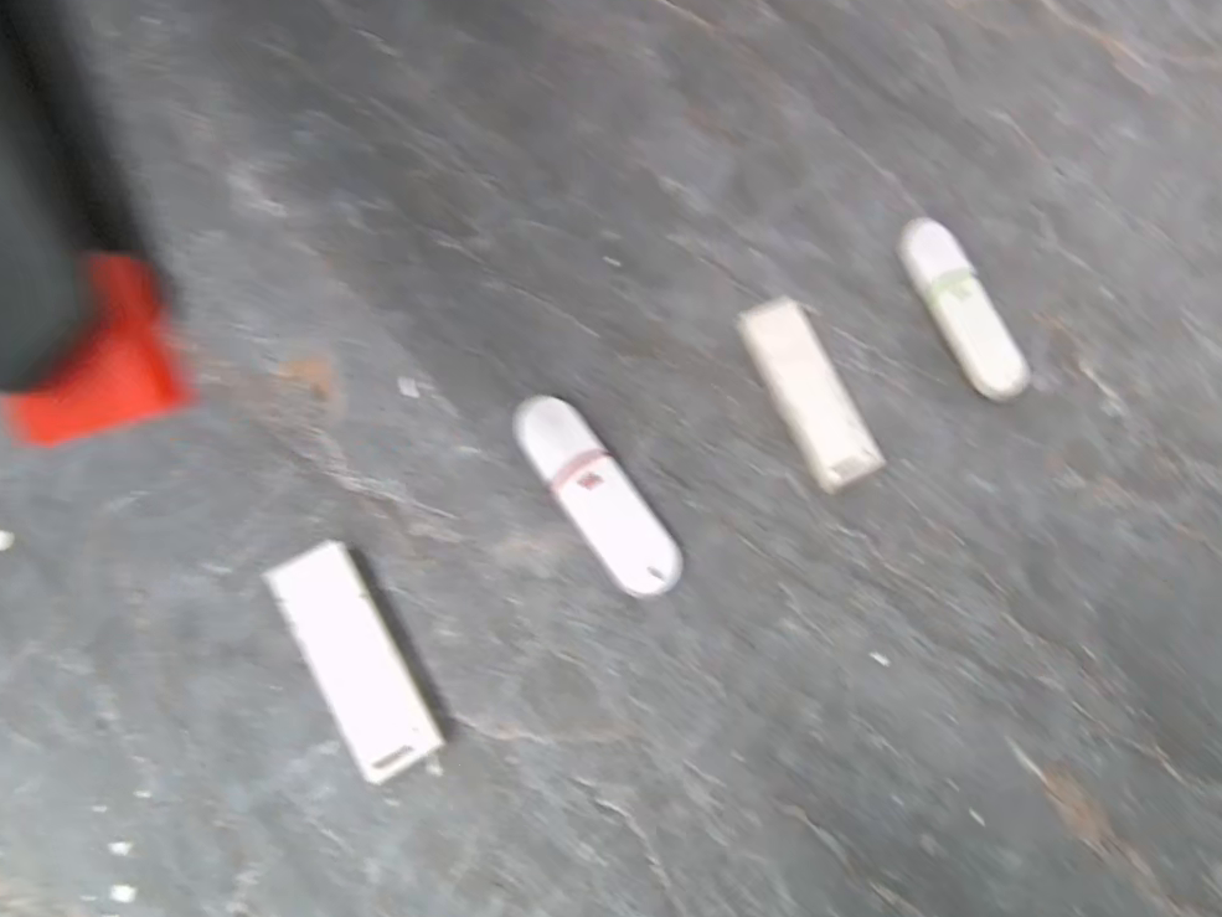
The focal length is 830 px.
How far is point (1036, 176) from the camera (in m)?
0.298
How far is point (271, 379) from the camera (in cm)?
22.7
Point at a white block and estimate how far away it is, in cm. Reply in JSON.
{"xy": [391, 736], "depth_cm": 20.0}
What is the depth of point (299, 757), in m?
0.202
